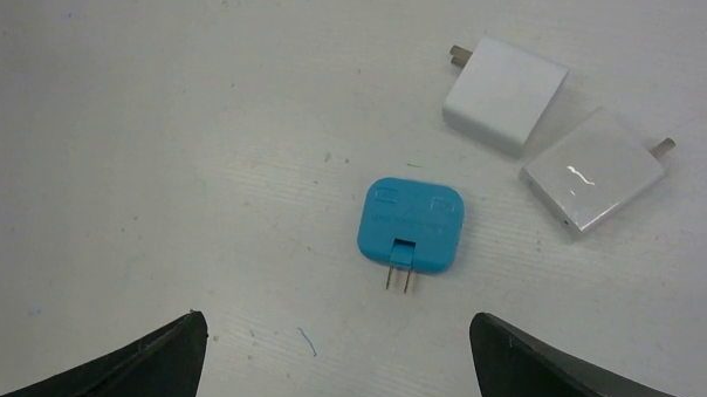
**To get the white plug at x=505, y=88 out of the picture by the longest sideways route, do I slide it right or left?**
left

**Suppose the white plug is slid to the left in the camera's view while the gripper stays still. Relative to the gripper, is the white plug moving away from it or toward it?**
toward it

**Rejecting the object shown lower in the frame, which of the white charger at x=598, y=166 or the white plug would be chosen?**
the white plug

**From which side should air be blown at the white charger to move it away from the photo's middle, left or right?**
left

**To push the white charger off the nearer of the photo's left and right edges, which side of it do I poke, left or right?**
left

